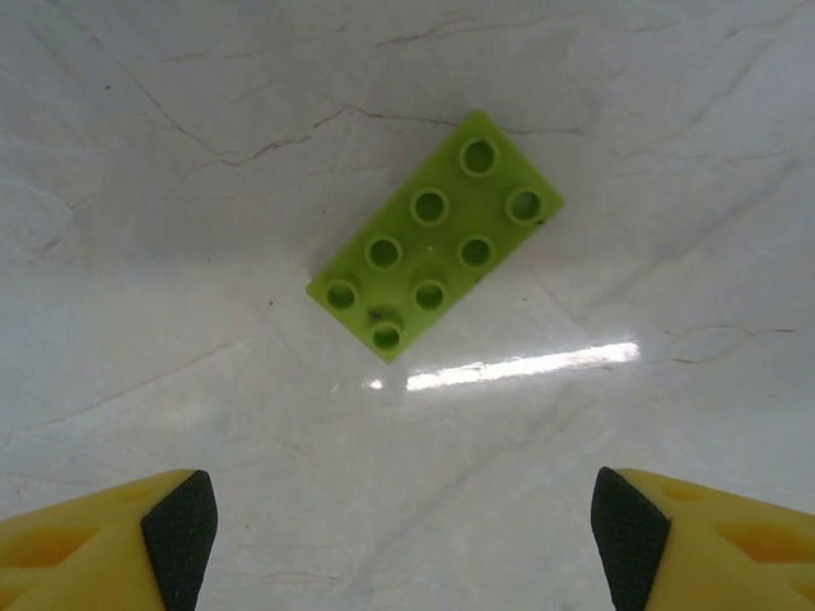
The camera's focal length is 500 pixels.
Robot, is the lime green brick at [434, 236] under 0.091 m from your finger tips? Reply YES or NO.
YES.
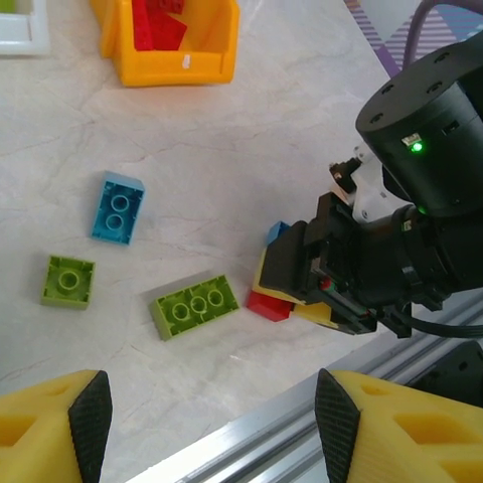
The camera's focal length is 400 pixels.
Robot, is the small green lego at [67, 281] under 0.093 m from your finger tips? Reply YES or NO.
NO.
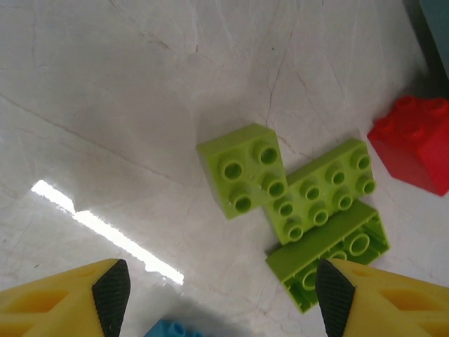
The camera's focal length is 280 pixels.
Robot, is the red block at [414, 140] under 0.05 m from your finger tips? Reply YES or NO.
NO.
